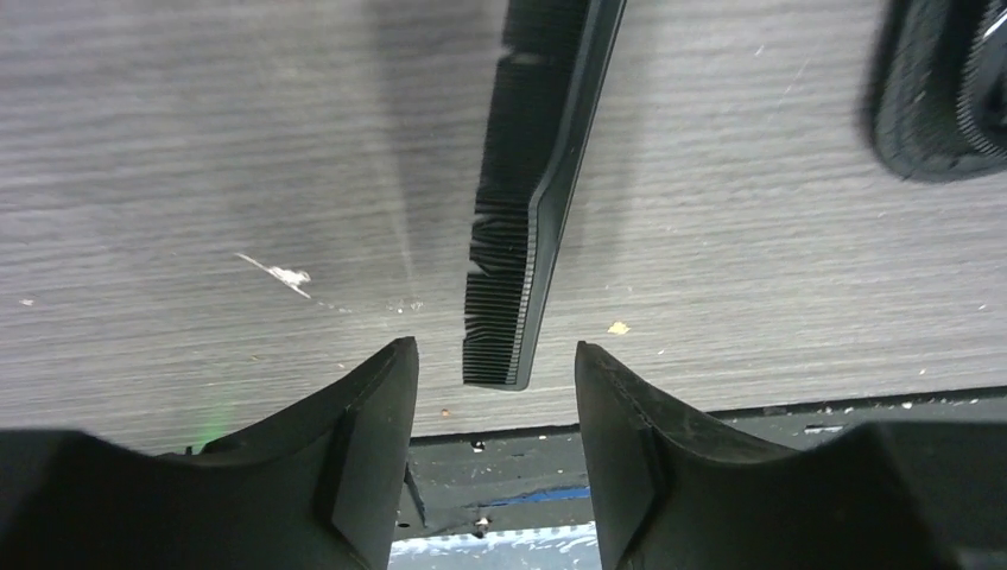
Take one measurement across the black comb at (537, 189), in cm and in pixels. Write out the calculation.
True span: about 2.5 cm
Endpoints: (481, 175), (571, 198)
Span in the image = sqrt((571 - 481)^2 + (198 - 175)^2) = 93 px
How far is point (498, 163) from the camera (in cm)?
12.7
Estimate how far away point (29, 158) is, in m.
0.118
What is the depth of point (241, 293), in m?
0.153
